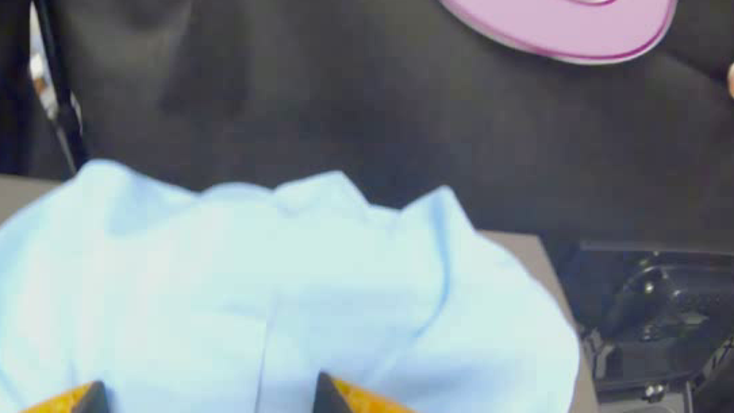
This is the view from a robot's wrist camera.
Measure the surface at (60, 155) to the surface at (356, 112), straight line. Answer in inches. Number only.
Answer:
13.0
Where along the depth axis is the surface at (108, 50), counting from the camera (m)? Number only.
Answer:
0.363
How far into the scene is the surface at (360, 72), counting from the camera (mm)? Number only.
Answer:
415
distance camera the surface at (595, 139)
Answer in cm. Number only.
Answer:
45.6
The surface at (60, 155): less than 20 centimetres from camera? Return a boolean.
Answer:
False
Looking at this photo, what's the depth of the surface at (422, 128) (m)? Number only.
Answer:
0.454
